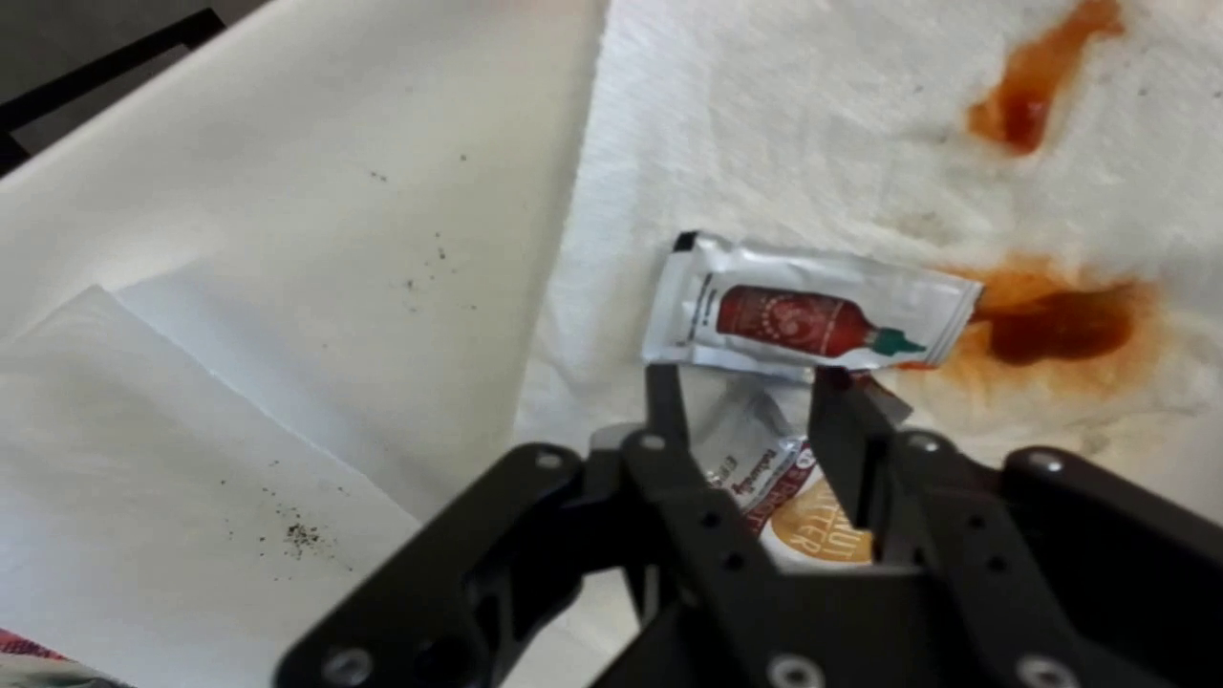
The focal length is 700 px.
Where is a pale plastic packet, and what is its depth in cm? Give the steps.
Location: (775, 311)
Opposite edges: (655, 293), (956, 339)
Apparent span = sqrt((956 - 655)^2 + (339 - 293)^2) = 304 px
Physical span: about 7.7 cm
Distance from the camera = focal length * physical span / apparent span = 700 * 7.7 / 304 = 17.7 cm
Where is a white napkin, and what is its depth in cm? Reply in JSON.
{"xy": [193, 531], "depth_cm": 24.1}
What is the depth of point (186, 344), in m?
0.192
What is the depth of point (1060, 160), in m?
0.147
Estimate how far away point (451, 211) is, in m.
0.163
